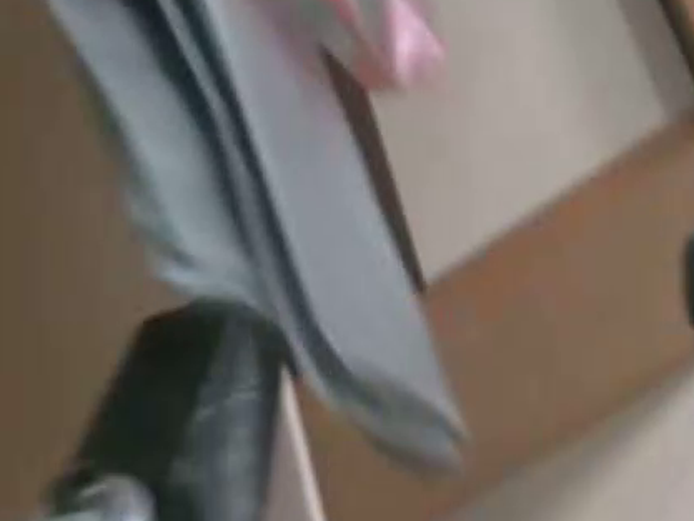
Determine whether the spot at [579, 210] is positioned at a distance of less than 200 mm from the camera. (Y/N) N
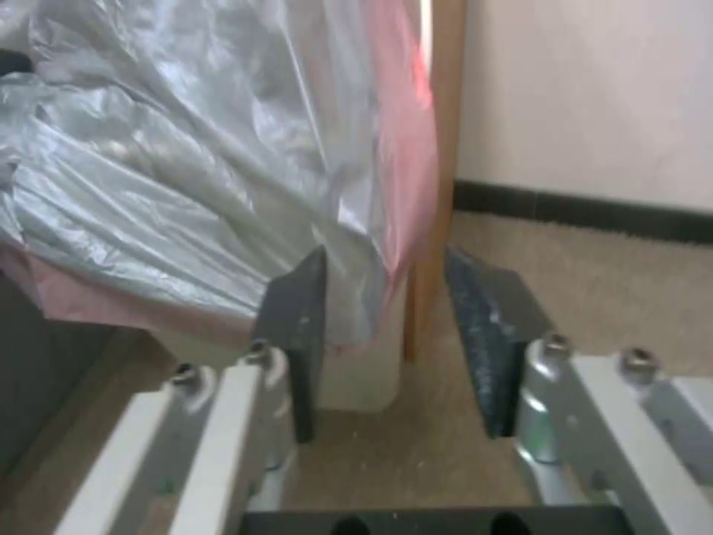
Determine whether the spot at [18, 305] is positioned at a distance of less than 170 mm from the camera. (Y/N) N
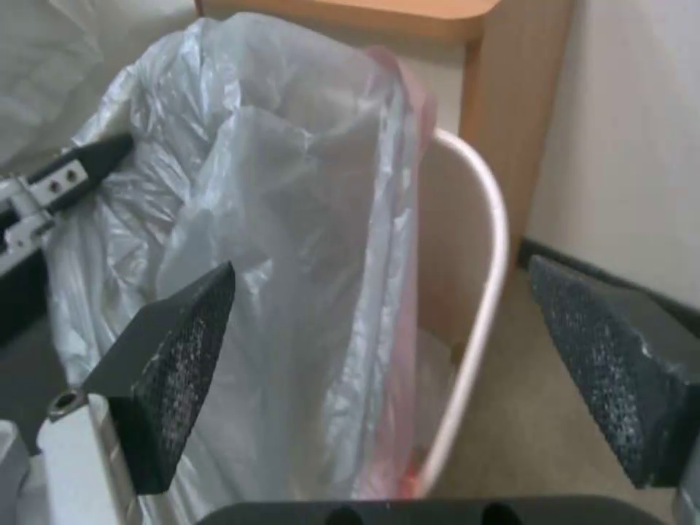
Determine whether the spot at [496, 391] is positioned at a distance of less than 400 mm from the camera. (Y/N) N
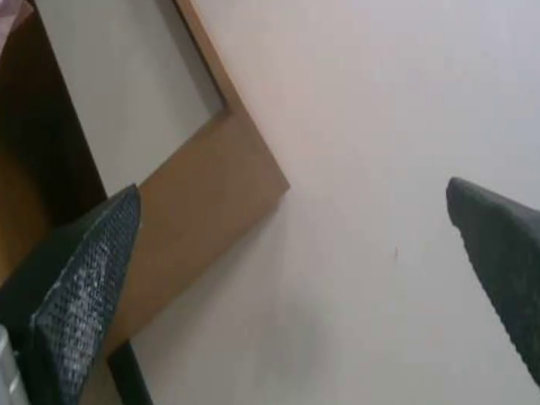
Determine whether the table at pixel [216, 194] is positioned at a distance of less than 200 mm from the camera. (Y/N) N
